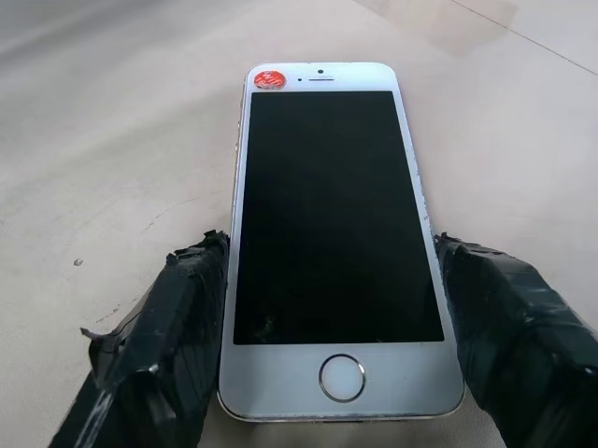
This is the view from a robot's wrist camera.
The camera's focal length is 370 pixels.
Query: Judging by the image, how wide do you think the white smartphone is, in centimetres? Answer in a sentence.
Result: The real width of the white smartphone is roughly 5.5cm.
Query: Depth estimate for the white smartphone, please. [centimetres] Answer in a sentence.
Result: As far as I can tell, the white smartphone is 10.6cm from the camera.
